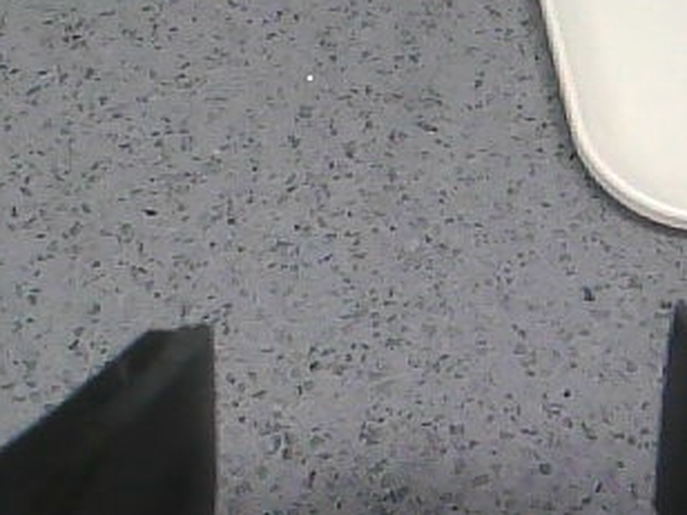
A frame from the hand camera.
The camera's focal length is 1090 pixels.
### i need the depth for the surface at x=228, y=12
32 centimeters

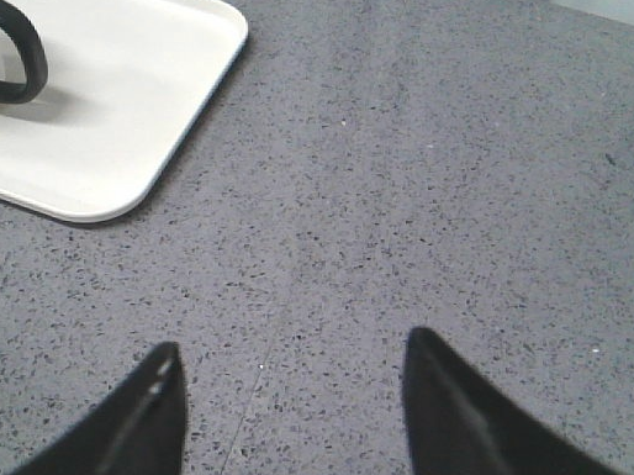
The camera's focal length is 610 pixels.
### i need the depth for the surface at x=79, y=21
42 centimeters

